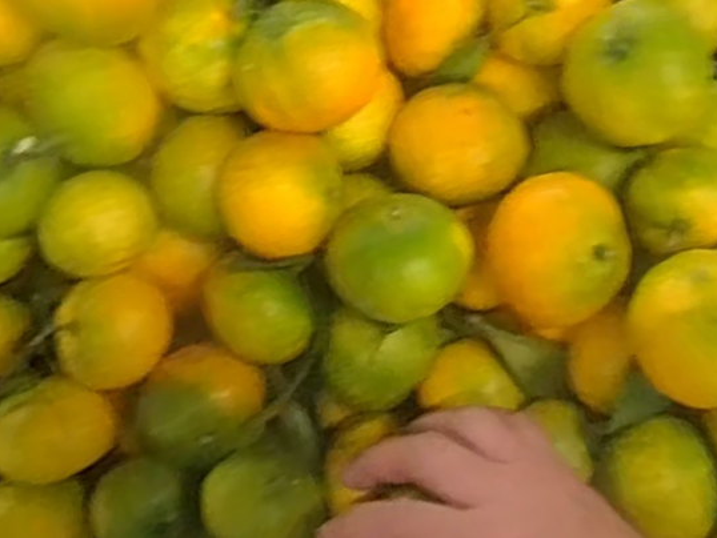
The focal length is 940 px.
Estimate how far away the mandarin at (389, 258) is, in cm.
39.5
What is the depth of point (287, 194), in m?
0.378
